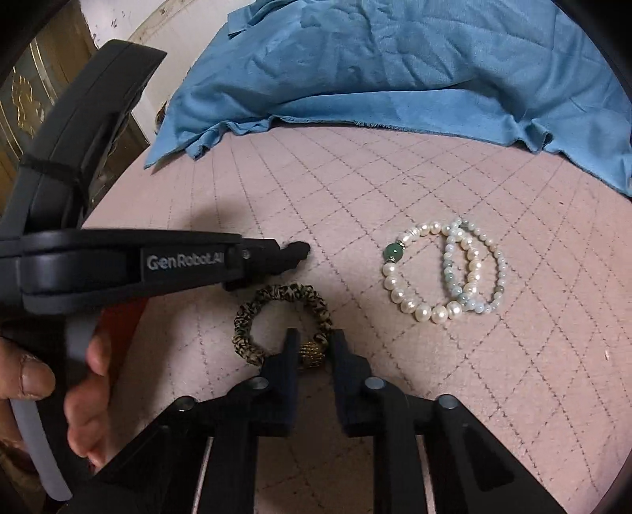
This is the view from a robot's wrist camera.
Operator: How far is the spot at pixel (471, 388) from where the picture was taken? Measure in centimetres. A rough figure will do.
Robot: 9 centimetres
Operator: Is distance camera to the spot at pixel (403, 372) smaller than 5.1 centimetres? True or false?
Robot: False
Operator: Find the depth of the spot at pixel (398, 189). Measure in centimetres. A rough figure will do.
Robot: 18 centimetres
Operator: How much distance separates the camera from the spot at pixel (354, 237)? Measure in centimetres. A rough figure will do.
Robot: 16 centimetres
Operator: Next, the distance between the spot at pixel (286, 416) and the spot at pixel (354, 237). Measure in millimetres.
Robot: 125 millimetres
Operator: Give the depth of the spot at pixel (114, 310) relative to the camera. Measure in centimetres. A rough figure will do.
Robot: 15 centimetres
